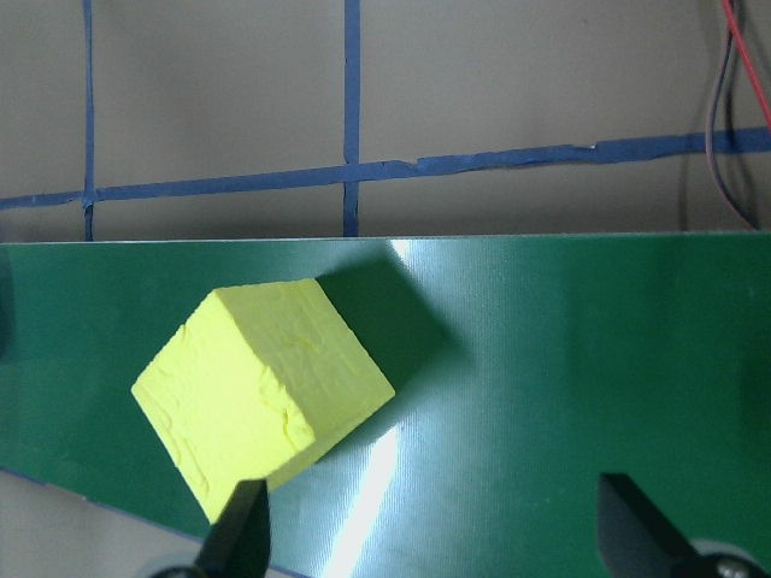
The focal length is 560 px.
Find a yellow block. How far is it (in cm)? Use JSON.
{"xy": [265, 391], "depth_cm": 18.8}
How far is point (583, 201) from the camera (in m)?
0.255
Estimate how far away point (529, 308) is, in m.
0.197
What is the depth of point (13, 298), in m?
0.363
